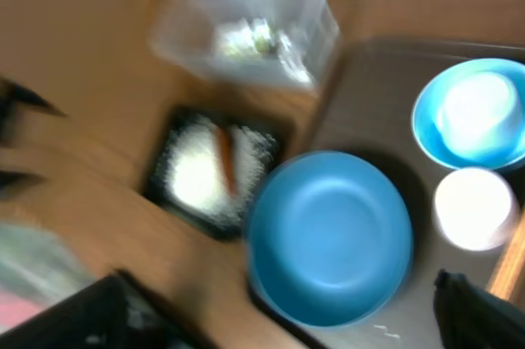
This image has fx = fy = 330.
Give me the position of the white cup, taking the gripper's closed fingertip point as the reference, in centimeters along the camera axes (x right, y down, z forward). 16.5, -1.3, 17.6
